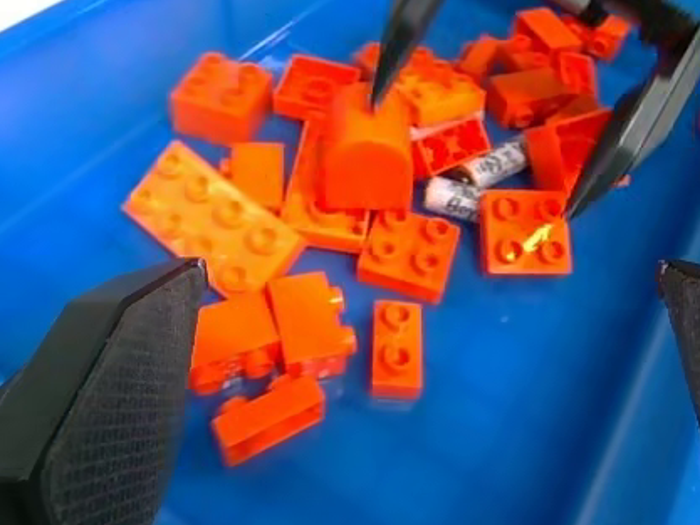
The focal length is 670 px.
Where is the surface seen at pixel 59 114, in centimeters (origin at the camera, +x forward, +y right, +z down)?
(22.2, -9.8, -5.0)

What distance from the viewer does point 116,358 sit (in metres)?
0.071

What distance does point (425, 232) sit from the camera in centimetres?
22.8

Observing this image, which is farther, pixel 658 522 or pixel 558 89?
pixel 558 89

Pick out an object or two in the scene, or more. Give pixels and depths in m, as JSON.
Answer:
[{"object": "silvery battery", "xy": [475, 176], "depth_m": 0.249}]

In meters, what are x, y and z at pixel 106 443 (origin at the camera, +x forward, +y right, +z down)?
(0.068, -0.025, 0.018)

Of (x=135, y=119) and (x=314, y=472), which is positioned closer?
(x=314, y=472)

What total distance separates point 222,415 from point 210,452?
14mm

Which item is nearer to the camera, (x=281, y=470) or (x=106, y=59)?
(x=281, y=470)

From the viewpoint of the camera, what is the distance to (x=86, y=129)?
9.26 inches

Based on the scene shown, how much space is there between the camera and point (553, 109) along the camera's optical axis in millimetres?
281

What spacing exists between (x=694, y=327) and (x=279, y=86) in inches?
7.99

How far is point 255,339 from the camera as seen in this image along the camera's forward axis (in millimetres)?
195

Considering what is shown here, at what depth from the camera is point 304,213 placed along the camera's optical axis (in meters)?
0.230

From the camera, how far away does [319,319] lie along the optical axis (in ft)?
0.659

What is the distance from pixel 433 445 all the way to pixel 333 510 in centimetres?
3.5

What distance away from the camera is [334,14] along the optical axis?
317 millimetres

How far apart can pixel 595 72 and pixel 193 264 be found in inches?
10.69
